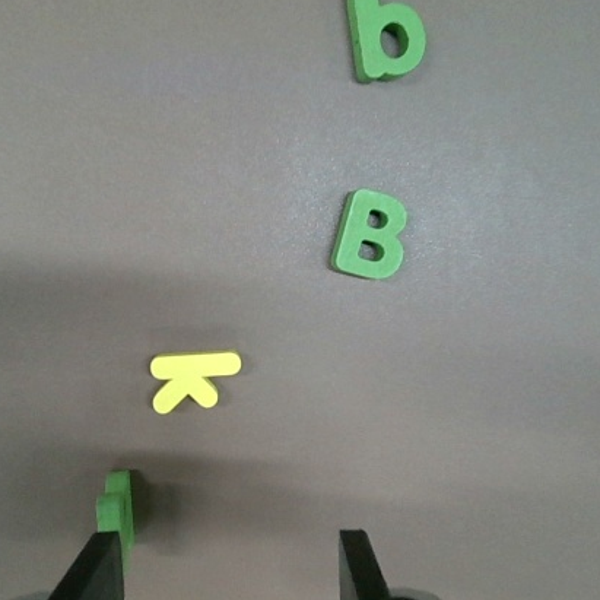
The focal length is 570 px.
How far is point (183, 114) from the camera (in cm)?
20.3
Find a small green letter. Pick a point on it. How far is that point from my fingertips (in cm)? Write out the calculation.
Where the fingertips would meet: at (230, 554), depth ≈ 16.4 cm
Small green letter: at (372, 18), depth ≈ 19.6 cm
Forward = object depth − fingertip depth = 19.6 − 16.4 = 3.2 cm
Right of the fingertips ≈ 4.8 cm
Down from the fingertips ≈ -17.6 cm
Distance = √(forward² + right² + down²) = √(3.2² + 4.8² + (-17.6)²) = 18.5 cm
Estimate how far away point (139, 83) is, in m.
0.199
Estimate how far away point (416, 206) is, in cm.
21.6
